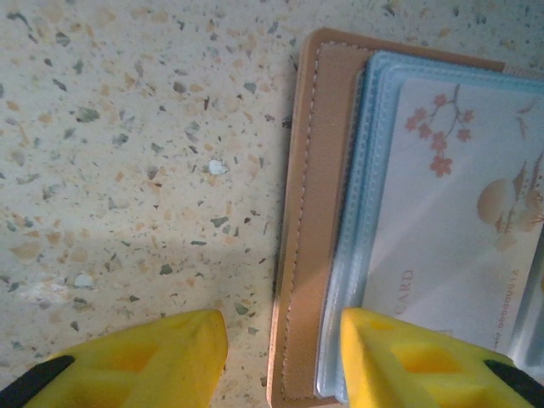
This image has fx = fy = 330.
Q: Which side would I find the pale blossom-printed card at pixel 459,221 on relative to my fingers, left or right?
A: To reach the pale blossom-printed card at pixel 459,221, the hand has to go right.
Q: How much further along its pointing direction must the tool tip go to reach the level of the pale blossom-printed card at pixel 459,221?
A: In the gripper's forward direction, the gap from the tips to the pale blossom-printed card at pixel 459,221 measures 0.4 inches.
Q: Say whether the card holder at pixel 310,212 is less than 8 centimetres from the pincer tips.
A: Yes
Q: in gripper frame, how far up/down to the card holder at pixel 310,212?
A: For the arm to point straight at the card holder at pixel 310,212, its up/down shift in the gripper's frame is 1.3 inches up.
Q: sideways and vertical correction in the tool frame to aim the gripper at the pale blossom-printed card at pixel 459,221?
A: The sideways and vertical offset from the gripper's axis to the pale blossom-printed card at pixel 459,221 is 2.0 inches right and 1.1 inches up.
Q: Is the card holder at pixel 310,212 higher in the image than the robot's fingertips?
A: Yes.
